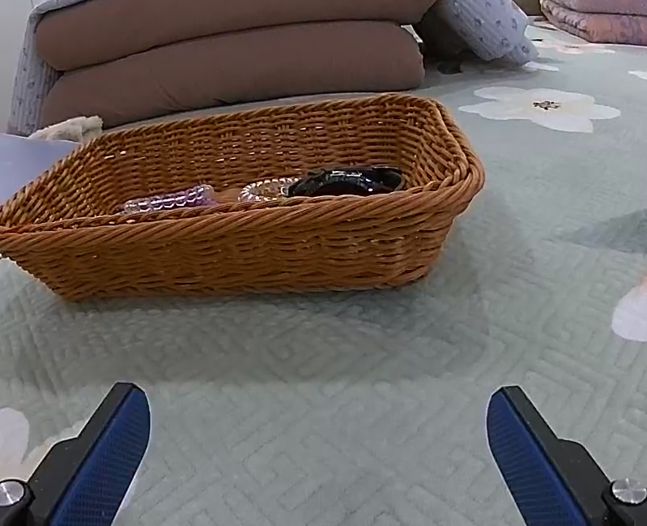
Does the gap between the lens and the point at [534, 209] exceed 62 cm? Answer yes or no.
No
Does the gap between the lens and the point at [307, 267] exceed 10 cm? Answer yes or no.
Yes
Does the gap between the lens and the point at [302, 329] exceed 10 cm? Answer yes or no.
Yes
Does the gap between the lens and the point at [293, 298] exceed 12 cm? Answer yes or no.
Yes
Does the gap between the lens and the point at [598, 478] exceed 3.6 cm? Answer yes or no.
Yes
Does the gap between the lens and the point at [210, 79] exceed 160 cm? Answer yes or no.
No
